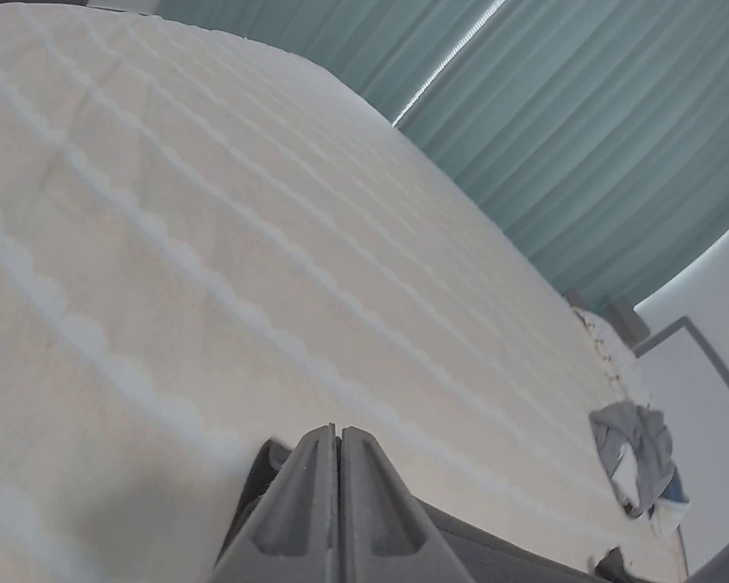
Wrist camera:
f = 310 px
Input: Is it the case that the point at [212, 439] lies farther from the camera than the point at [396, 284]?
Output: Nope
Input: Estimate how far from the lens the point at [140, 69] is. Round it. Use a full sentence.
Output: In this image, the depth of the point at [140, 69] is roughly 25 cm.
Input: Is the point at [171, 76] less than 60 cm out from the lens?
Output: Yep
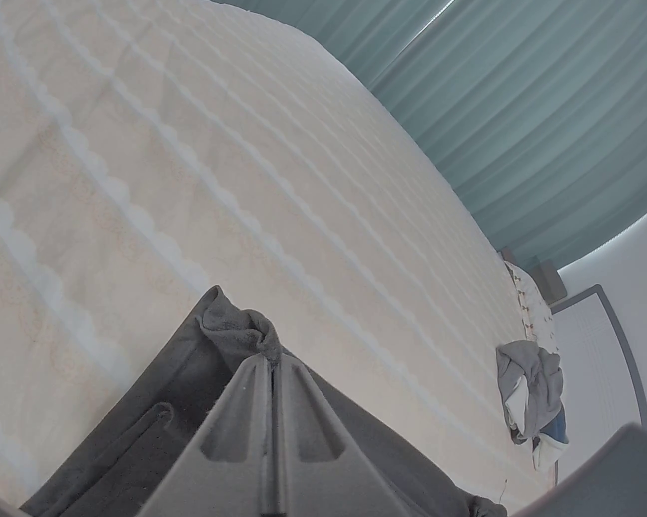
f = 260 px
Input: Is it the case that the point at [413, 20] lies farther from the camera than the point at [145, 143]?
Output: Yep
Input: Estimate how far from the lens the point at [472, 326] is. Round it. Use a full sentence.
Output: In this image, the depth of the point at [472, 326] is roughly 52 cm.
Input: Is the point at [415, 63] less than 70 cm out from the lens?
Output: Nope
